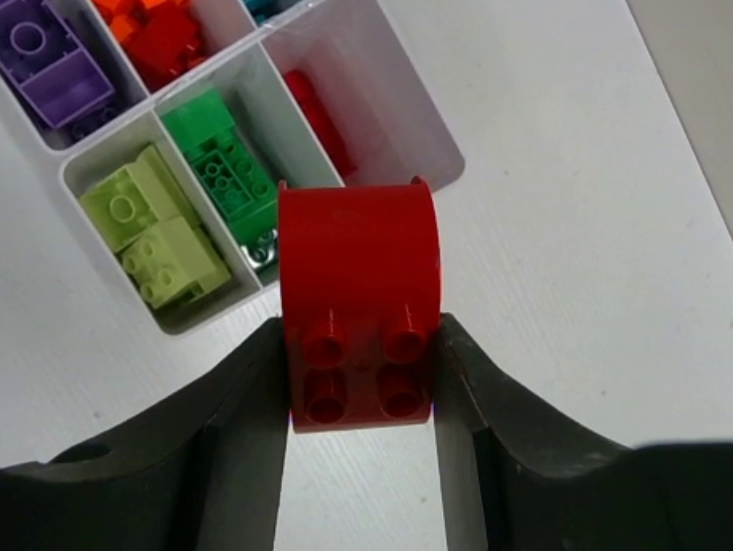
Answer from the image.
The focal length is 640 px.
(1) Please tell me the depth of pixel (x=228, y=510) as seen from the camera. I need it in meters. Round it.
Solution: 0.09m
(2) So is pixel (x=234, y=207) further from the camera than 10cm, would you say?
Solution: yep
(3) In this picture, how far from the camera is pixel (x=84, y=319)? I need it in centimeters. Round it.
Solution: 34cm
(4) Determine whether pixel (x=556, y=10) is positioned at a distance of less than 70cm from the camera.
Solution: yep
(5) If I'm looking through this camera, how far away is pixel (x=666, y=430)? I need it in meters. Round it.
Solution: 0.47m
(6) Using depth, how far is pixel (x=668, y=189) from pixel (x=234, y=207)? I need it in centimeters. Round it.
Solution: 34cm
